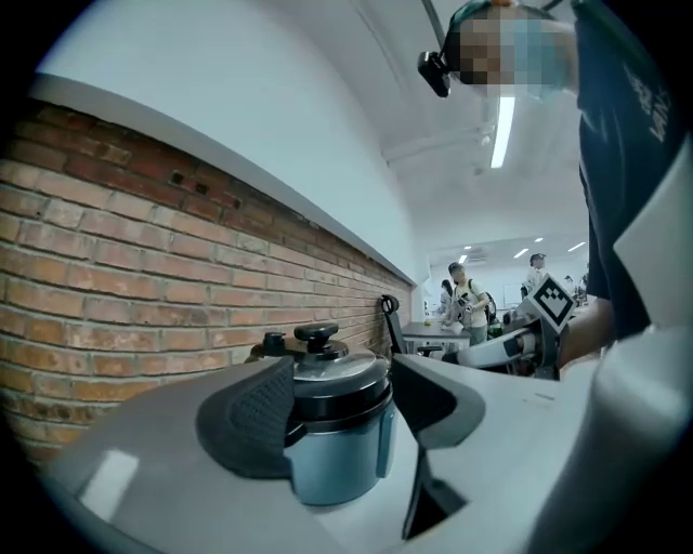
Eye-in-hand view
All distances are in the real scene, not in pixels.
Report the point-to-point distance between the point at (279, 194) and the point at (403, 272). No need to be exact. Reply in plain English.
roughly 1.55 meters
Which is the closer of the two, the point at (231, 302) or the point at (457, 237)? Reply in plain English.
The point at (231, 302) is closest.
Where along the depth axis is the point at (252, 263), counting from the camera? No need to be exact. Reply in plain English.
0.48 meters or so.
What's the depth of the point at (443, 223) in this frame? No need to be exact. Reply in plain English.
2.61 meters from the camera.
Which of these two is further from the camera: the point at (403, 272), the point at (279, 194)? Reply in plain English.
The point at (403, 272) sits farther back.
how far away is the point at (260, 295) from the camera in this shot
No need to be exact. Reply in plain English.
It's roughly 0.50 meters from the lens.
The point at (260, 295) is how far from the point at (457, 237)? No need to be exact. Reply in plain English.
It comes to 3.06 meters.
